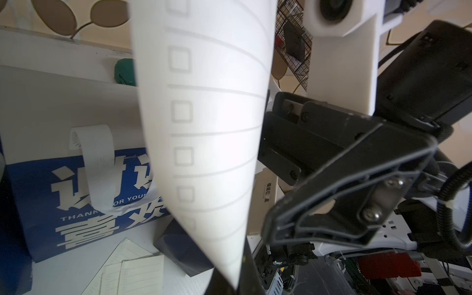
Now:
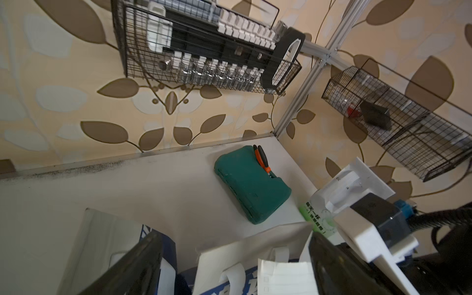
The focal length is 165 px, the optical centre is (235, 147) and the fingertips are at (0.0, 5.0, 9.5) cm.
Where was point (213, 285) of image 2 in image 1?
[59, 149]
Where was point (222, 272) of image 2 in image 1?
[72, 130]
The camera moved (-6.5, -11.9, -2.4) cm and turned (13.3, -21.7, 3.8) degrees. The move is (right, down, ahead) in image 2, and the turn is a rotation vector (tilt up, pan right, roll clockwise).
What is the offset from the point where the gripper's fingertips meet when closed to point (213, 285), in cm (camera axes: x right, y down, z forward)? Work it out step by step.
Match in image 1: (59, 149)
Lens distortion: small, but non-square pixels can throw off triangulation
Depth ≈ 22.0 cm
Right of the camera ≈ -2.9 cm
Down from the camera ≈ 17.3 cm
From the fingertips = (right, down, depth) - fingertips = (-2.9, 17.3, 22.0) - (0.0, 5.0, 9.5) = (-2.9, 12.3, 12.5) cm
Between the fingers? no
